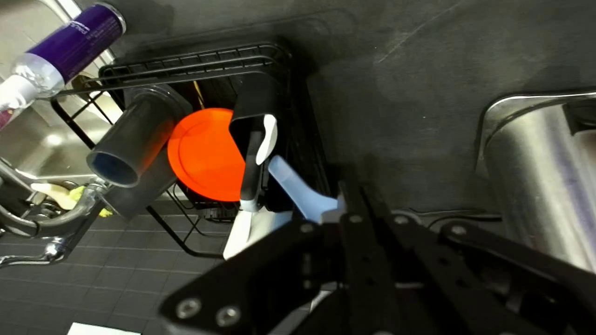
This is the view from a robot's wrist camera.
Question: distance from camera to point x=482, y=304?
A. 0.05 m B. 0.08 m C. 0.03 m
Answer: B.

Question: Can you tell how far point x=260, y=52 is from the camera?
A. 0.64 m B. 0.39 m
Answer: B.

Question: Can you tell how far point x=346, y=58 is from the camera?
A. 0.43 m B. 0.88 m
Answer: A.

